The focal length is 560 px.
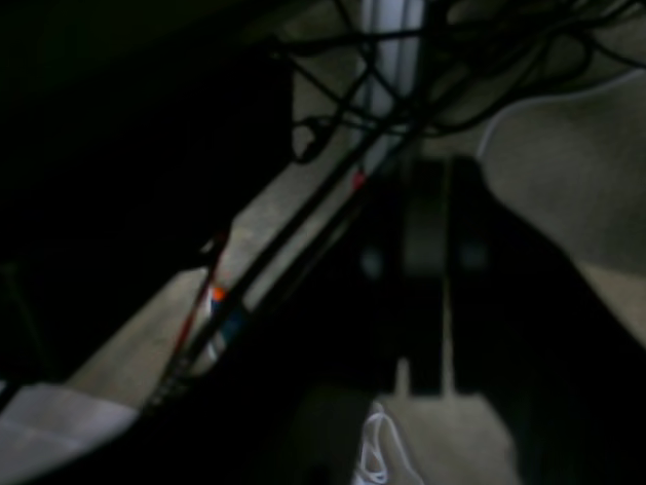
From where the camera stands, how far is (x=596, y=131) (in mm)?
520

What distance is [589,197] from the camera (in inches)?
21.88

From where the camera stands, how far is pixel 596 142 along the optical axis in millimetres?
526

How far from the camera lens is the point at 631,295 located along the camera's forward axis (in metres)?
0.59

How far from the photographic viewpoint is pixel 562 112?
1.716 ft

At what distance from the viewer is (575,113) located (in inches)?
20.45

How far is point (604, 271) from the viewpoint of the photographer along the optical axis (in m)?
0.59

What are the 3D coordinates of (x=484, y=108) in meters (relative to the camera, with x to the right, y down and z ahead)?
(0.164, -0.136, 0.550)

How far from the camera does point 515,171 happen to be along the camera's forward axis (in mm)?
569

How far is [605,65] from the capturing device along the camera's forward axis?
0.48 meters
